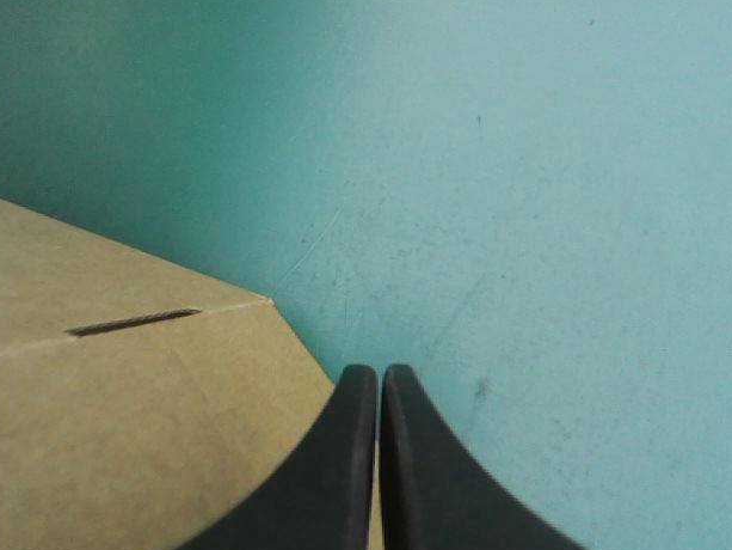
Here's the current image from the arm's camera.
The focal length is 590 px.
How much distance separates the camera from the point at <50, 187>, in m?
The point at <50, 187> sits about 0.316 metres away.

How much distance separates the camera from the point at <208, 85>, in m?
The point at <208, 85> sits about 0.325 metres away.

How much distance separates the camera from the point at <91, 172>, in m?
The point at <91, 172> sits about 0.317 metres away.

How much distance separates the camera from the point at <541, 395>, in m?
The point at <541, 395> sits about 0.298 metres away.

